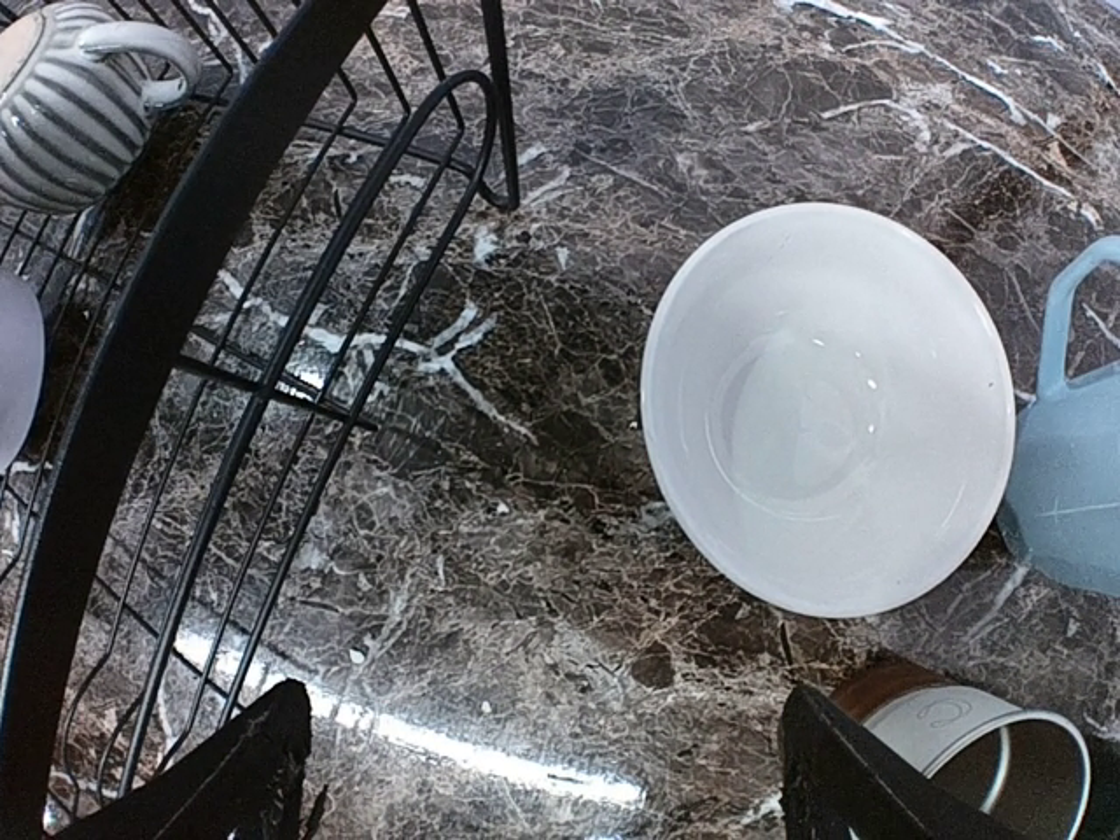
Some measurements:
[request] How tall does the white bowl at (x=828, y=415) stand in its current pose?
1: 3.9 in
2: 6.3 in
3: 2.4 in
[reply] 3
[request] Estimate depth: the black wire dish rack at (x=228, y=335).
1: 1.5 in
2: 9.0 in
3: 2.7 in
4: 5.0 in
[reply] 2
